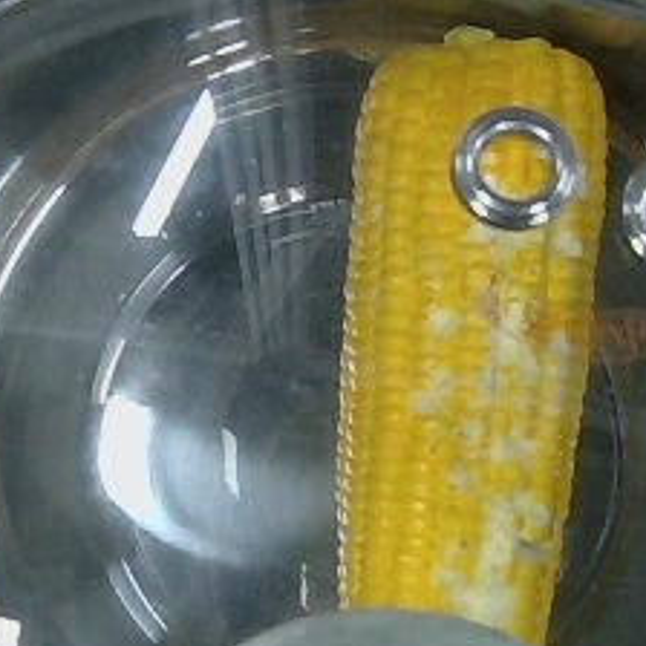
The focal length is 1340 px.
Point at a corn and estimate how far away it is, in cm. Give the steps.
Location: (471, 315)
Edges: (343, 327), (593, 344)
Span in pixels = sqrt((593 - 343)**2 + (344 - 327)**2) = 251 px
Physical span ~ 4.9 cm
Distance from the camera = focal length * physical span / span in pixels = 1340 * 4.9 / 251 = 26.2 cm
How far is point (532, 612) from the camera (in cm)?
27.2
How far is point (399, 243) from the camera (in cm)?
25.6
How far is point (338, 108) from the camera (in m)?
0.250
